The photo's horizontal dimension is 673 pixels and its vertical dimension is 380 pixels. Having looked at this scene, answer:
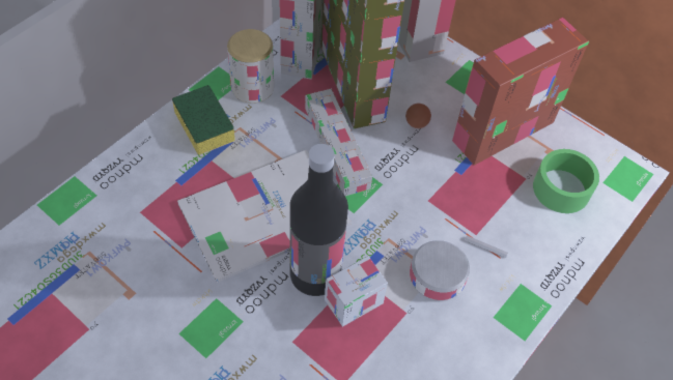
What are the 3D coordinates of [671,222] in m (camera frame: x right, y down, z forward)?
(0.974, 0.093, 2.323)

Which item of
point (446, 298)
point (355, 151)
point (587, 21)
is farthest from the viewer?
point (587, 21)

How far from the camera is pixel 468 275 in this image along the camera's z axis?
1.157m

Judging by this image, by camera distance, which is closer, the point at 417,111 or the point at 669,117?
the point at 417,111

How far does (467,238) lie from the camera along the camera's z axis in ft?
4.000

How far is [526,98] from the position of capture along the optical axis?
1.224 meters

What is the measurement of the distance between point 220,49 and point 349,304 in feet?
2.826

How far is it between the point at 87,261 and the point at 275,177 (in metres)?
0.310

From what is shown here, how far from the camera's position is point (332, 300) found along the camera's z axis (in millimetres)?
1125

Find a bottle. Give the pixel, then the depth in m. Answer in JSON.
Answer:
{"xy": [317, 225], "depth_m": 1.003}

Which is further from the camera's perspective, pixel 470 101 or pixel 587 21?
pixel 587 21

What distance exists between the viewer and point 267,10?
5.952 feet

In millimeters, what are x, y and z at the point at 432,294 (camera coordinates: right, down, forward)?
(139, 151, 1153)

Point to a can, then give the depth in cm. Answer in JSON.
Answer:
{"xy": [251, 65], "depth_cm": 127.4}

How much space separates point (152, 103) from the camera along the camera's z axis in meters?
1.676

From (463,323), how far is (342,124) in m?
0.373

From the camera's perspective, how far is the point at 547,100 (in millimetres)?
1276

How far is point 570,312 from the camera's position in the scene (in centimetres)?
214.9

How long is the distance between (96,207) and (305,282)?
355 mm
